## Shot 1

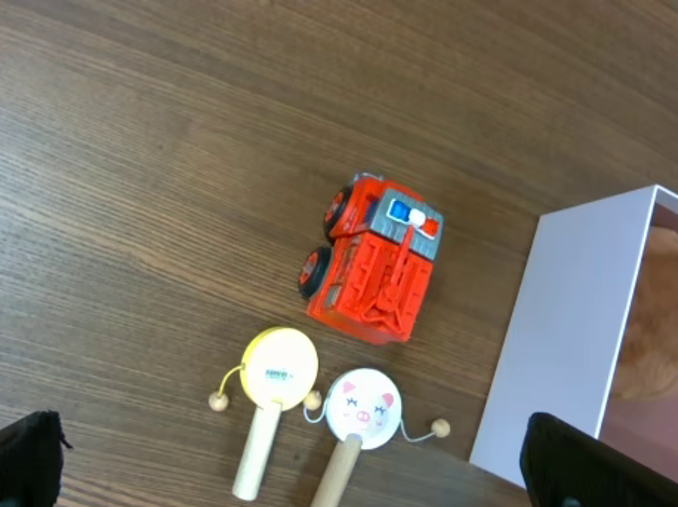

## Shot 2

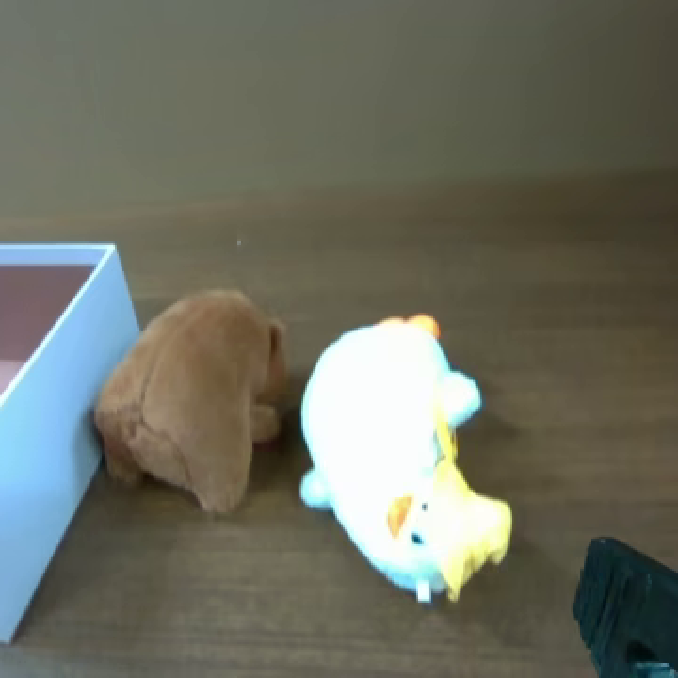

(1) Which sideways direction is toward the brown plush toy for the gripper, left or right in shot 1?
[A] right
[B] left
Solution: A
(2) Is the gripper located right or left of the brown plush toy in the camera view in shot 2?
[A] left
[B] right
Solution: B
